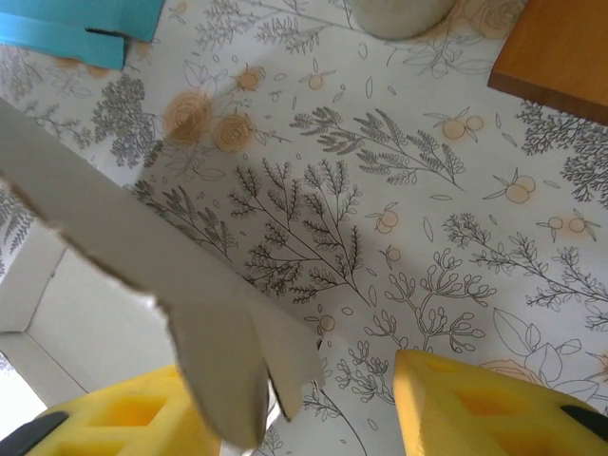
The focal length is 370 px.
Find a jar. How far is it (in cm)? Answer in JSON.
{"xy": [389, 19], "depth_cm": 20.4}
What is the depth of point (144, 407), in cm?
7.2
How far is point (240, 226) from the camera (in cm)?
24.1
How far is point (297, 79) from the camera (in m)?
0.239
